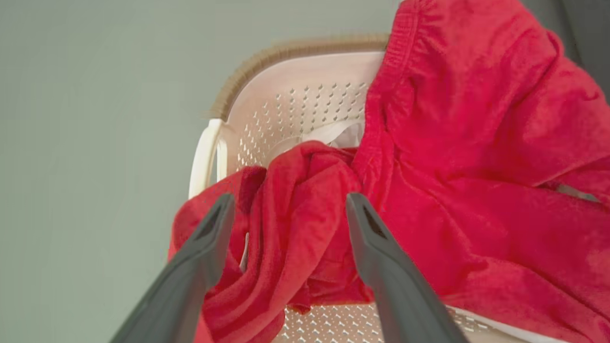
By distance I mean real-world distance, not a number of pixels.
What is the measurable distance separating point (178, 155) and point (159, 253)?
122 mm

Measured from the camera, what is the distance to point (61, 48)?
34.6cm

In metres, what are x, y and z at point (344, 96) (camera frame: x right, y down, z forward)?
(0.040, -0.074, 0.287)

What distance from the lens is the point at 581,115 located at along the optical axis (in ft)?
0.735

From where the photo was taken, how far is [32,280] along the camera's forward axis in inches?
11.58

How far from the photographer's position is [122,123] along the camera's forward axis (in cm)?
34.1

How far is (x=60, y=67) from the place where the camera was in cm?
34.2

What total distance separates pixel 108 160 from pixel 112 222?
7.6cm

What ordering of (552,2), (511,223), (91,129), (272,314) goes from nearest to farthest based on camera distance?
(272,314)
(511,223)
(91,129)
(552,2)

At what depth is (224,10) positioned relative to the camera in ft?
1.242

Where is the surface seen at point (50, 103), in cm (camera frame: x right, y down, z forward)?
(-32.4, -8.9, 33.4)

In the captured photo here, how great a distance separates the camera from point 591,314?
194 millimetres

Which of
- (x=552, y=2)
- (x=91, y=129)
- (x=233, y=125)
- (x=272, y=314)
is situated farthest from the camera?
(x=552, y=2)

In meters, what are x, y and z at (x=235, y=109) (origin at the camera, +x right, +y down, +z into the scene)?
(-0.052, -0.047, 0.213)

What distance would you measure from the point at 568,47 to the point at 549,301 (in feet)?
1.203

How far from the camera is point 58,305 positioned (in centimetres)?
29.2

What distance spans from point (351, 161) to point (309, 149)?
0.157 feet

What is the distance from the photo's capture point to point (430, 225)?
11.03 inches

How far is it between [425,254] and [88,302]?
14.96 inches

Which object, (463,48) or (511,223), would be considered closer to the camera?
(463,48)

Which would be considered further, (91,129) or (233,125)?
(91,129)

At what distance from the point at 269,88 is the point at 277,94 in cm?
1.6
